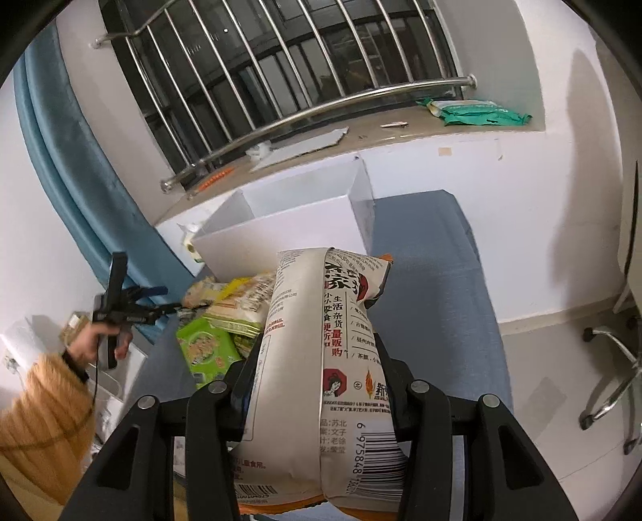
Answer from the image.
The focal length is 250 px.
What's the depth of the spot at (485,126) in this frame? No need to be exact. Spell it out.
Answer:
Thirty-six centimetres
Need depth of the spot at (257,174) from the camera. No need to be exact. Spell it out.
Answer:
Fifty-eight centimetres
Is the spot at (490,378) at less than 13 centimetres from the camera? Write 1 for yes and 0 for no.
Answer:
0
